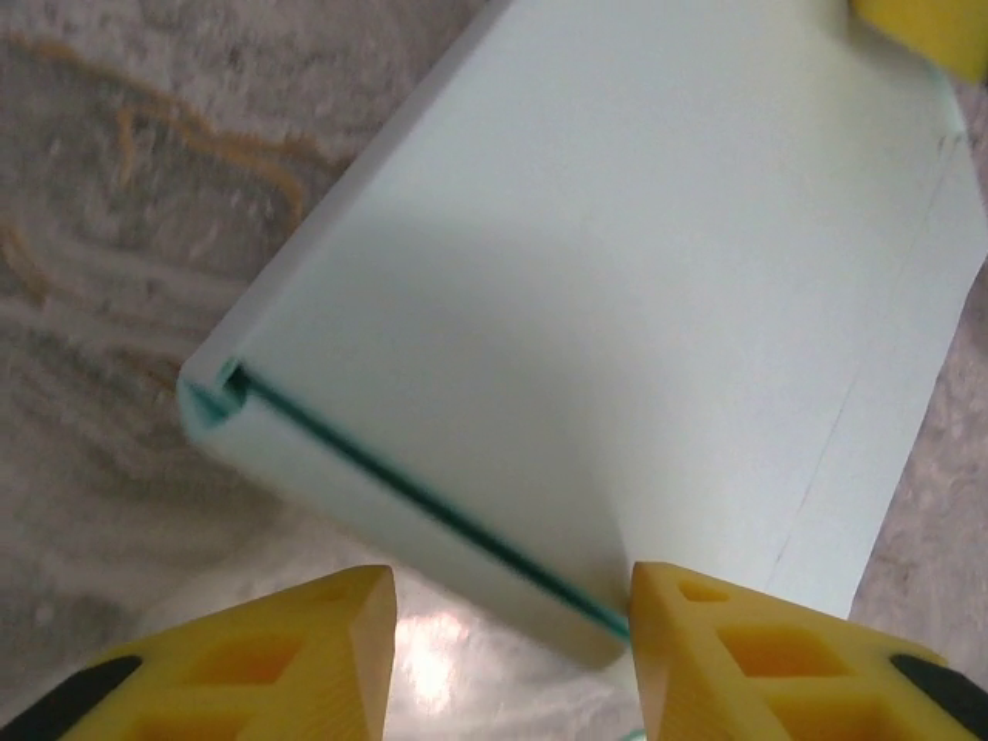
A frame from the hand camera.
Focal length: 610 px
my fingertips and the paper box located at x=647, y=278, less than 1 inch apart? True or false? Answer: false
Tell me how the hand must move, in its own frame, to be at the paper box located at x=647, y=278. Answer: right: 2.1 cm; up: 4.4 cm; forward: 2.2 cm
